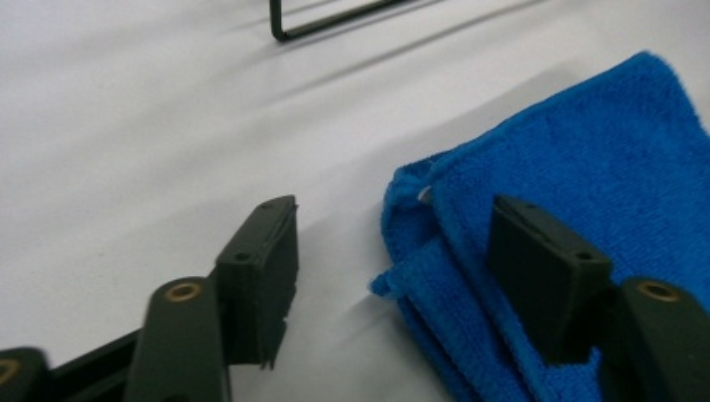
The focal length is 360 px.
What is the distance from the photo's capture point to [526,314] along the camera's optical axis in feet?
0.267

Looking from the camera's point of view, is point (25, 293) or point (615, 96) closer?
point (25, 293)

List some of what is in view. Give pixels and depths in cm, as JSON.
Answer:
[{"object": "towel", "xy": [586, 168], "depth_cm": 13.5}]

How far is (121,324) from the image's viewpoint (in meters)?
0.105

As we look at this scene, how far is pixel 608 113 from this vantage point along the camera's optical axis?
0.147 metres

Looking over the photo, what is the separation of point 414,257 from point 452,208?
1.7 centimetres

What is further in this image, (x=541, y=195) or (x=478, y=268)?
(x=541, y=195)

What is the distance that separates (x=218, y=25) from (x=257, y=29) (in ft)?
0.051

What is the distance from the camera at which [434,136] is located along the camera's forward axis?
5.97 inches

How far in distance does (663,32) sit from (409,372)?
245 millimetres

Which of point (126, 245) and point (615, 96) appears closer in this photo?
point (126, 245)

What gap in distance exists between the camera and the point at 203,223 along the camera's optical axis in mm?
120

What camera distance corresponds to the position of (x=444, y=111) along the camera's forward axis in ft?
0.518

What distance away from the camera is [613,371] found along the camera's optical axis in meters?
0.063

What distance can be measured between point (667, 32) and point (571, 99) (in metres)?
0.136

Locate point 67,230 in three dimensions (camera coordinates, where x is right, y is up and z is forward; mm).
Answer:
(-89, -9, 111)

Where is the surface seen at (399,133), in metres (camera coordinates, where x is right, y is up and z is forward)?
(0.018, 0.028, 0.149)

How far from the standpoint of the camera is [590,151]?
0.456ft
